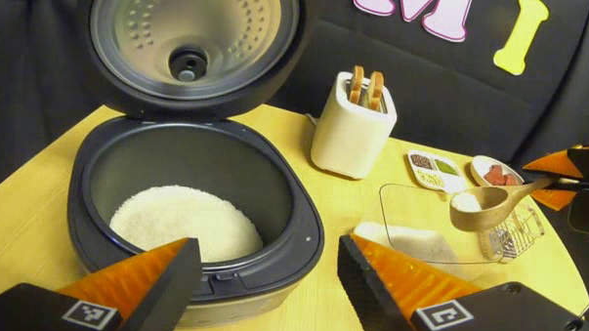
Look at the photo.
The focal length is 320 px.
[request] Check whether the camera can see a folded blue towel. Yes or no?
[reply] No
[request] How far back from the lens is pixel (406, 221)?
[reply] Approximately 557 mm
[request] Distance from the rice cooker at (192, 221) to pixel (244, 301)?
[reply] Approximately 151 mm
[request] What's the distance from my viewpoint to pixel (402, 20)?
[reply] Approximately 713 mm
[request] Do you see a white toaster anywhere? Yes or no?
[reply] Yes
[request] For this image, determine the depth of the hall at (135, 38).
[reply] I'd need a view that shows the hall, and this one doesn't.
